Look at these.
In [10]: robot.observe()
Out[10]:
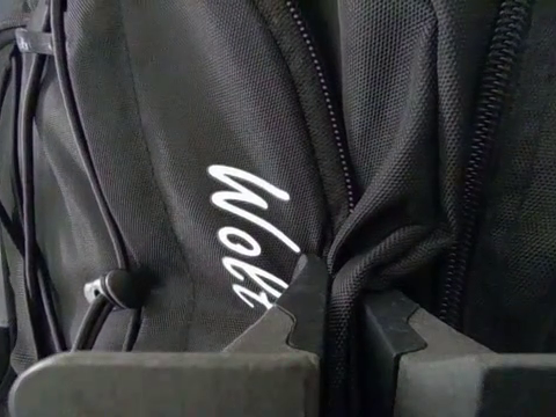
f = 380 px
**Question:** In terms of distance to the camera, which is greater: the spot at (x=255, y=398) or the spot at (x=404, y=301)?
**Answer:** the spot at (x=404, y=301)

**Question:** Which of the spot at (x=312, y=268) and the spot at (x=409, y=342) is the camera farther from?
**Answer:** the spot at (x=312, y=268)

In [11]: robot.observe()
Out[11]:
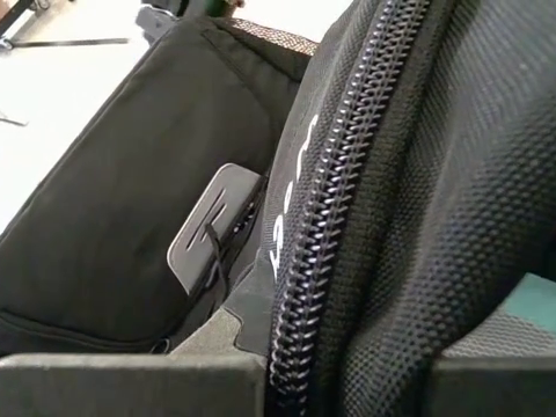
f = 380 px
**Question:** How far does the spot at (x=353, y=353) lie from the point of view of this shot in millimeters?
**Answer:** 59 mm

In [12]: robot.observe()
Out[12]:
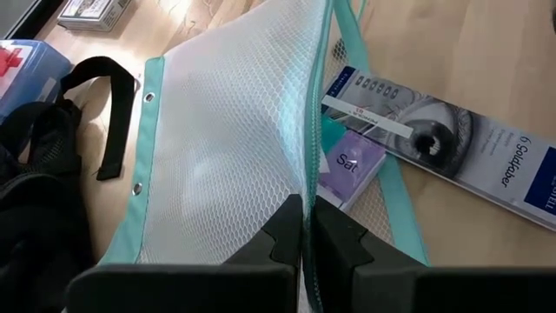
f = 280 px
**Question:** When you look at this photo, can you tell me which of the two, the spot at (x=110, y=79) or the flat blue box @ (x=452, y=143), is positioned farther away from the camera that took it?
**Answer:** the spot at (x=110, y=79)

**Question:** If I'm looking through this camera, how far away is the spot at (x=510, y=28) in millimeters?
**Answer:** 234 mm

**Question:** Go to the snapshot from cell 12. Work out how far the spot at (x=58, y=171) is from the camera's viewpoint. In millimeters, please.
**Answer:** 277 mm

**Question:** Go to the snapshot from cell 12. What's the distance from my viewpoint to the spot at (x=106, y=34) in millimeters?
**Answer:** 399 mm

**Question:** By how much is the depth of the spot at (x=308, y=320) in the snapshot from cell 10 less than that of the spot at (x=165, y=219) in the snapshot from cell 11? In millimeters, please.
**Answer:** 260 mm

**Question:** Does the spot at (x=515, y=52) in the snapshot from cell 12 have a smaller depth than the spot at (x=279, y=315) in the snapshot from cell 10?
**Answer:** no

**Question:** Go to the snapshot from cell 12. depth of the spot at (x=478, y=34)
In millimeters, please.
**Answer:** 240 mm

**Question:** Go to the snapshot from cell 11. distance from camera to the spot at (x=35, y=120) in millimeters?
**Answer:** 2592 mm

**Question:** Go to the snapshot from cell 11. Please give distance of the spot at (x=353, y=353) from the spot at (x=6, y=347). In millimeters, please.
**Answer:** 303 mm

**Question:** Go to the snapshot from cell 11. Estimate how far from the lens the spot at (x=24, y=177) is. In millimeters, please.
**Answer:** 2252 mm

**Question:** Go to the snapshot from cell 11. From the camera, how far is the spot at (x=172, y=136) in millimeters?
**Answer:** 339 mm

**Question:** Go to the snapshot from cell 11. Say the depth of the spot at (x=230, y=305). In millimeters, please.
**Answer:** 74 mm

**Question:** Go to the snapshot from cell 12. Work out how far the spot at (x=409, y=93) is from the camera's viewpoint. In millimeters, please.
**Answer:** 227 mm

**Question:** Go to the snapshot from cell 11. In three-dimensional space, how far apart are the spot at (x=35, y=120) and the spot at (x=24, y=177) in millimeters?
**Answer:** 583 mm

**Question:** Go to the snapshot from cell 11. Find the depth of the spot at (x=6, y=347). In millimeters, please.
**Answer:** 259 mm

